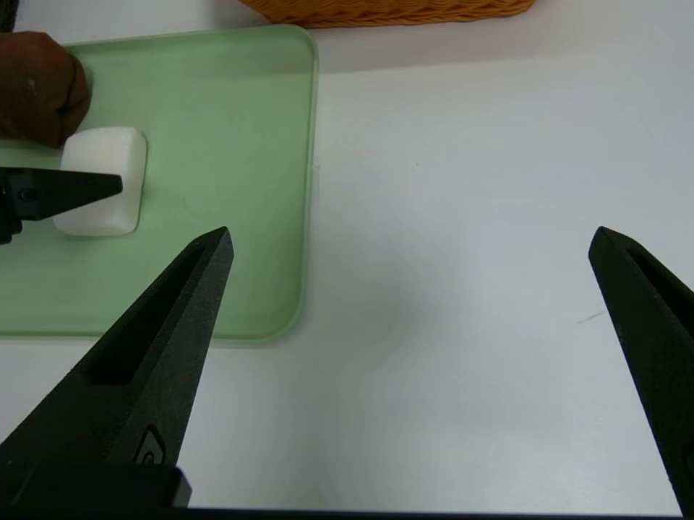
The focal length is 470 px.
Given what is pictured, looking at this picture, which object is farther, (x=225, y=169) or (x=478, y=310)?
(x=225, y=169)

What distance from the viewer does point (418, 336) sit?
12.67 inches

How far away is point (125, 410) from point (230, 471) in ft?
0.94

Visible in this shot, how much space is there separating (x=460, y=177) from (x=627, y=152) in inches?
4.78

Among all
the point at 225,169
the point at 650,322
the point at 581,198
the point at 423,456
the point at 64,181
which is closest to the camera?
the point at 650,322

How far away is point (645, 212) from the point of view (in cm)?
31.5

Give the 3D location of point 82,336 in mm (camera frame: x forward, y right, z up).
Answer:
(366, -202, -59)

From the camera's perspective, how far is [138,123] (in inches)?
16.27

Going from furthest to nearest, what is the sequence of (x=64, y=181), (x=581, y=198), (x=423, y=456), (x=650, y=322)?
(x=581, y=198)
(x=423, y=456)
(x=64, y=181)
(x=650, y=322)

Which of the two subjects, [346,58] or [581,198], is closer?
[581,198]

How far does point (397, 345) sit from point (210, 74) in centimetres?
28.4

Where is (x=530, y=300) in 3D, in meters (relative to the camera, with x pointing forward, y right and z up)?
(0.314, 0.126, -0.027)

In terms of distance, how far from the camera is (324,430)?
31.7cm

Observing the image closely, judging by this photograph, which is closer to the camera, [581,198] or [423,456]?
[423,456]

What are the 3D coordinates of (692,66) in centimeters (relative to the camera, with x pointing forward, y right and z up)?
(33.8, 25.9, 14.6)

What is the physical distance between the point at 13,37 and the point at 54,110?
6.5 cm

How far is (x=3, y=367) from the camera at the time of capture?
376 millimetres

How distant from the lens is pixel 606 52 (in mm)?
353

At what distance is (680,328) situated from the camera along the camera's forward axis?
0.08 metres

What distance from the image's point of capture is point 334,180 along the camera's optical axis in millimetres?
366

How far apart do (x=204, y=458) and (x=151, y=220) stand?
7.41 inches

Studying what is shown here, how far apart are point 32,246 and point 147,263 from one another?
0.11m

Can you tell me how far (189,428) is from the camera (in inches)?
13.19
